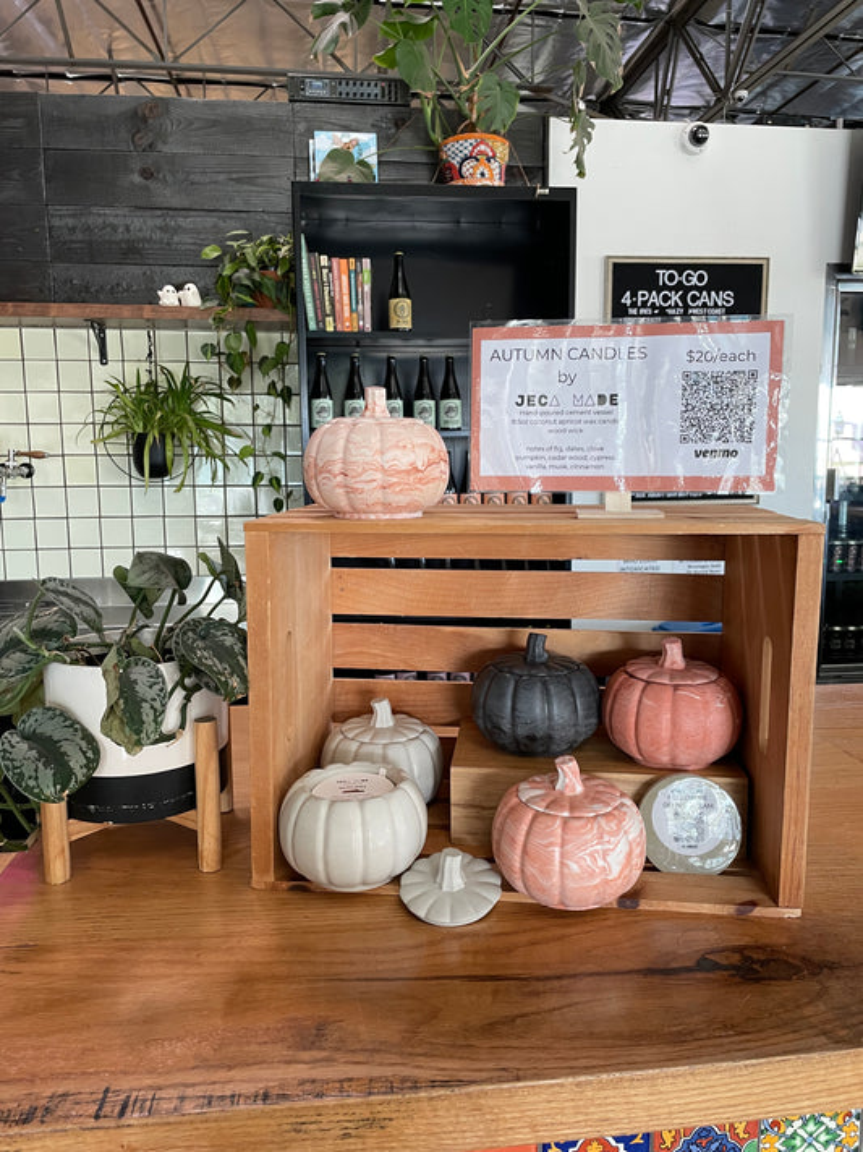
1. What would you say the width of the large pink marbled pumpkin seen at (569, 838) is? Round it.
Roughly 12 centimeters
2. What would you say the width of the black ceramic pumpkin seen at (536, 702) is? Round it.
Roughly 11 centimeters
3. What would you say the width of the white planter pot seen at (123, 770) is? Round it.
Roughly 15 centimeters
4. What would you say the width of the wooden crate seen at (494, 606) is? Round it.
Roughly 37 centimeters
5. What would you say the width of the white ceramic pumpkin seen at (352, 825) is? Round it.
Roughly 12 centimeters
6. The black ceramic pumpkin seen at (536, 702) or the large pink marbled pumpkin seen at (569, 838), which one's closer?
The large pink marbled pumpkin
